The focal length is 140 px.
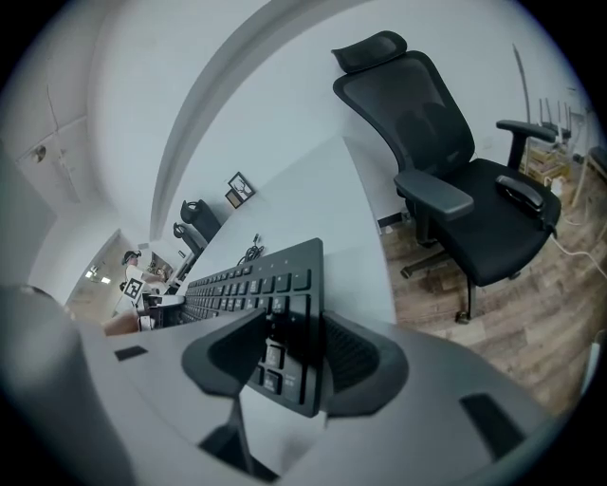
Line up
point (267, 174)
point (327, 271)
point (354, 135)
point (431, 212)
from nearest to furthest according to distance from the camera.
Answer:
1. point (327, 271)
2. point (431, 212)
3. point (354, 135)
4. point (267, 174)

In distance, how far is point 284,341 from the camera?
0.095 meters

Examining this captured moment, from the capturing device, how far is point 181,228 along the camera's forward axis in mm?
1430

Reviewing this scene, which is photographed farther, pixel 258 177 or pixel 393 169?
pixel 258 177

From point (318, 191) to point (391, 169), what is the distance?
2.349 ft

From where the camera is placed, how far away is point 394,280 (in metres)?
0.734

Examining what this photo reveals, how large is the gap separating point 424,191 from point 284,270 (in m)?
0.316

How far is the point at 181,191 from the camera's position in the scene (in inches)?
43.07

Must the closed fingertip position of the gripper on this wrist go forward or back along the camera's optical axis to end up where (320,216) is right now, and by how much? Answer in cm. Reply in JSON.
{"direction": "forward", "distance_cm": 10.9}

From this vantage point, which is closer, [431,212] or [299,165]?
[431,212]

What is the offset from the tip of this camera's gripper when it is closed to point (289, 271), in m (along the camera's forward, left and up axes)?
(0.013, 0.003, 0.027)

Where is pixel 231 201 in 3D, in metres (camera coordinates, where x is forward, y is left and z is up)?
(1.067, 0.559, 0.311)

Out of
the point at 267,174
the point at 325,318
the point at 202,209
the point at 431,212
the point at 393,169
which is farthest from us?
the point at 202,209

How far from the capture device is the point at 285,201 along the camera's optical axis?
374mm

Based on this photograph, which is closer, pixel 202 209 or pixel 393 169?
pixel 393 169

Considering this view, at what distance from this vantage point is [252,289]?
0.129m

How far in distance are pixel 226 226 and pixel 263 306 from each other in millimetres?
847

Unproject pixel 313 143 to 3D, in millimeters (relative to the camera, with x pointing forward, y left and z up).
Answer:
(696, -65, 528)

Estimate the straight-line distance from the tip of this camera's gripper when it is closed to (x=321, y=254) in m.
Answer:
0.048

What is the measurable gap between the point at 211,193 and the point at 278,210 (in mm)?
1042

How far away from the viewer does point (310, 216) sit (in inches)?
9.18

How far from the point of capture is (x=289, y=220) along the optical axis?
0.274 m

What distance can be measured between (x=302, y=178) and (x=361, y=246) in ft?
1.195

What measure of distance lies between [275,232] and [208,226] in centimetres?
116.7

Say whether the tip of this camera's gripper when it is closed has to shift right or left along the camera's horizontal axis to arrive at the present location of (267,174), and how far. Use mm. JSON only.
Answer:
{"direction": "left", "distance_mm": 211}

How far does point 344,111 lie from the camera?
0.548 meters

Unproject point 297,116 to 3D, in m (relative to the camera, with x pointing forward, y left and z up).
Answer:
(0.604, 0.021, 0.640)
